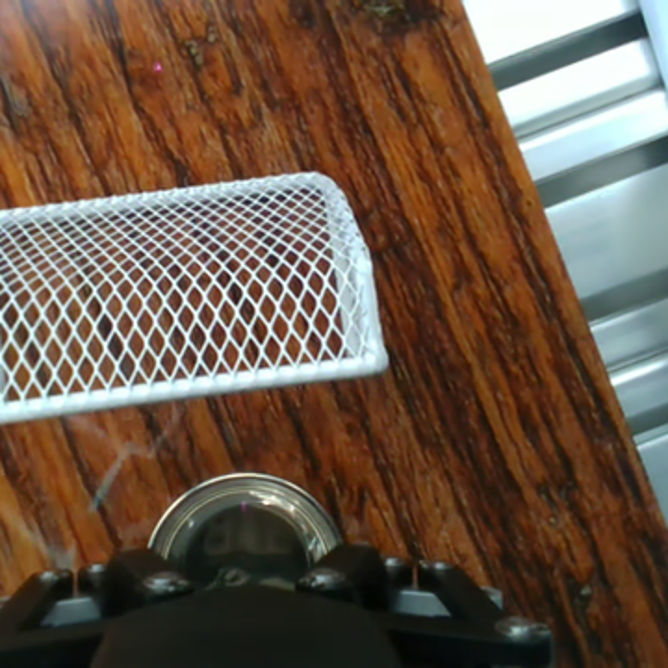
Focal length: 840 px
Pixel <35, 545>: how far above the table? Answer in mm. 0
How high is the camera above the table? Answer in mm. 275
